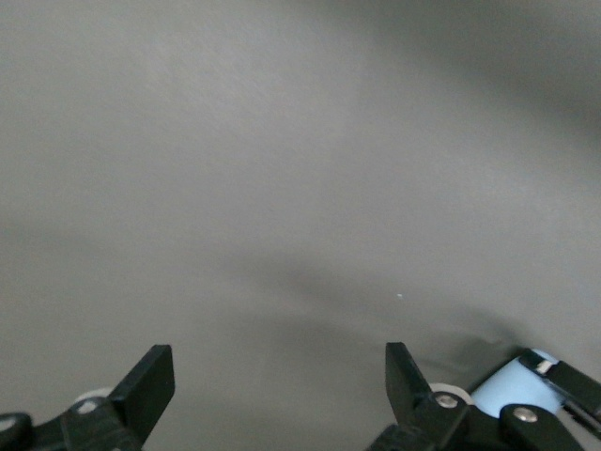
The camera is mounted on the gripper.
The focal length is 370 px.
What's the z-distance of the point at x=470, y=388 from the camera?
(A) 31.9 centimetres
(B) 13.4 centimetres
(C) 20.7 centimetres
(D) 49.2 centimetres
(D)
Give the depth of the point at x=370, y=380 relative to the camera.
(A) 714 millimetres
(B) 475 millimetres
(B)
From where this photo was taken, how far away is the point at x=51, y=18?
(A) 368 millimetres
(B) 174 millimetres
(A)
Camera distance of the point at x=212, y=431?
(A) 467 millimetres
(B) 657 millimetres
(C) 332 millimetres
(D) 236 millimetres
(A)
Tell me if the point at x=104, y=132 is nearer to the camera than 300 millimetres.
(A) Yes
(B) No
(B)
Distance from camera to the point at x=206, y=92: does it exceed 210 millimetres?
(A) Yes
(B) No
(A)
